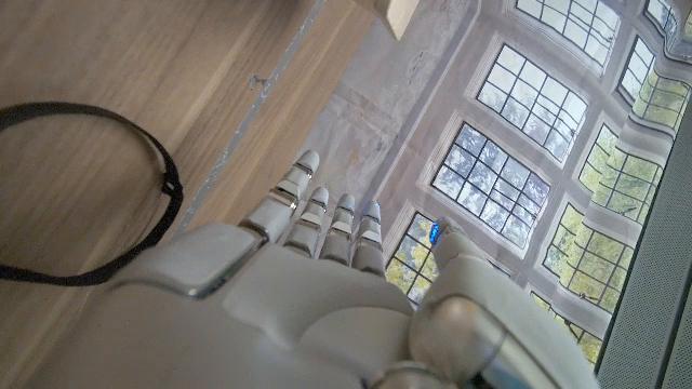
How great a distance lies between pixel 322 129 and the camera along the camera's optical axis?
0.55 m

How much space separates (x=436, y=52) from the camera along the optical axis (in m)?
0.58

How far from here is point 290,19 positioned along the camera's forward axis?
252 mm

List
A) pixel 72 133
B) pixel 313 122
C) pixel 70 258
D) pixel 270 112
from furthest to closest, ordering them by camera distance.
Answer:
pixel 313 122 → pixel 270 112 → pixel 70 258 → pixel 72 133

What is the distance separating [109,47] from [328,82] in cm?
41.0

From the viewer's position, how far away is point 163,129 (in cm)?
17.2

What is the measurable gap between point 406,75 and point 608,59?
0.54m

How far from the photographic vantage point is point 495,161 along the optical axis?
569 mm

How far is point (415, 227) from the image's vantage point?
0.54m

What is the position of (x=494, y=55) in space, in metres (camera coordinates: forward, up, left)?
(0.591, 0.336, -0.356)

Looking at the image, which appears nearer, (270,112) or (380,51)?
(270,112)

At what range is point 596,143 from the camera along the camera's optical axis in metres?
0.62

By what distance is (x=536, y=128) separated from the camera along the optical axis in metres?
0.59

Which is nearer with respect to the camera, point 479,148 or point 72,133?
point 72,133

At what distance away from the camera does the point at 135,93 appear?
0.464 ft

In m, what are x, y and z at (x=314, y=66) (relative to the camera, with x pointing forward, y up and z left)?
(0.376, 0.198, 0.056)

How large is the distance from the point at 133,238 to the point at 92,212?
5.0 centimetres

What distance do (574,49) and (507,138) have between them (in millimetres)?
294

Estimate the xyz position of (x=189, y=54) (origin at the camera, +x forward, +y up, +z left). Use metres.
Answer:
(0.162, 0.093, 0.108)

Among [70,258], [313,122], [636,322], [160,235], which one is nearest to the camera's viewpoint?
[70,258]

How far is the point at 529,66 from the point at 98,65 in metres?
0.78

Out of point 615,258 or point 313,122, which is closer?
point 313,122

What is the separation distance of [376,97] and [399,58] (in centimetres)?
10.7
